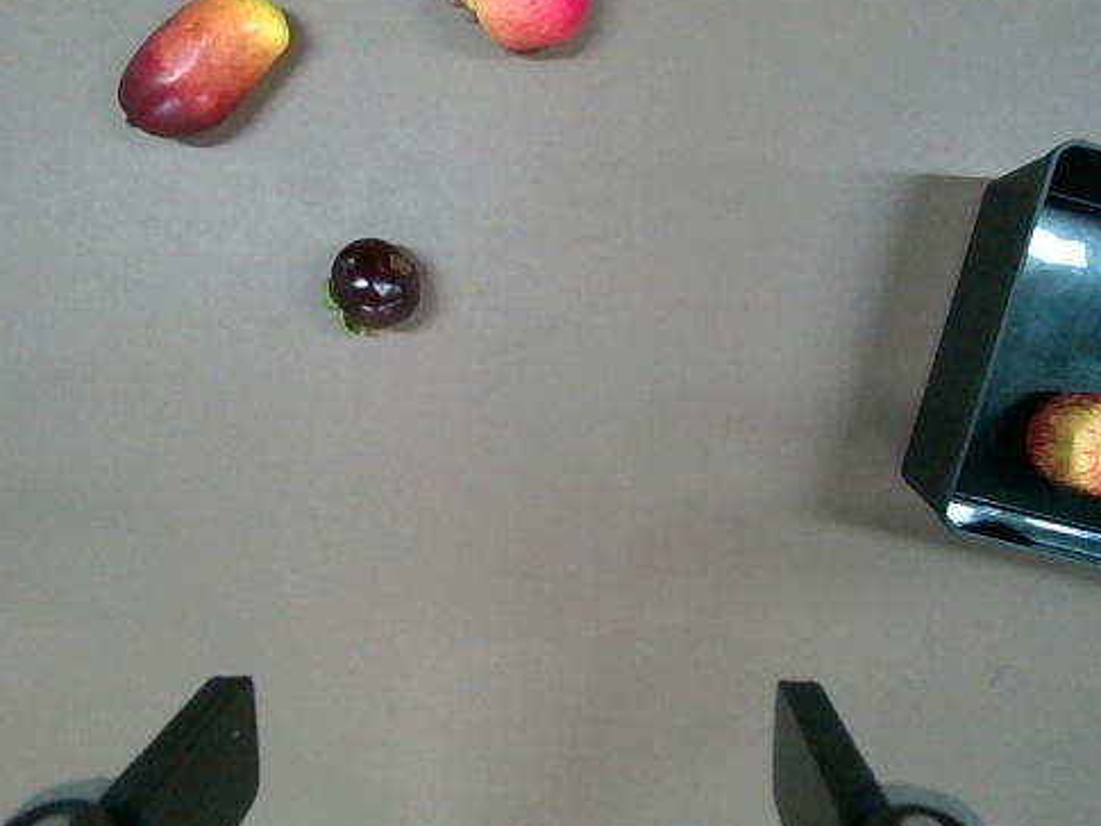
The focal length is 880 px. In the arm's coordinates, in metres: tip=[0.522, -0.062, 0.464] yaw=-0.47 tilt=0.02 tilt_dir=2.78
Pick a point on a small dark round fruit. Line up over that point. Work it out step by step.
Small dark round fruit: pixel (373, 287)
Where the gripper would land: (571, 420)
Gap right in the image ≈ -0.125 m
Gap up in the image ≈ 0.096 m
Image right, in the arm's axes = (cos(yaw), sin(yaw)) = (cos(-0.47), sin(-0.47)) = (0.892, -0.453)
Image up, in the arm's axes = (-sin(yaw), cos(yaw)) = (0.453, 0.892)
Move = gap right × image right + gap up × image up = -0.125 × (0.892, -0.453) + 0.096 × (0.453, 0.892) = (-0.068, 0.142) m
New position = tip + move = (0.522, -0.062) + (-0.068, 0.142) = (0.454, 0.080) m
Distance to move = √((-0.068)² + 0.142²) = 0.157 m
Lined up to begin with (within 0.02 m)? 0.157 ≥ 0.02, so no
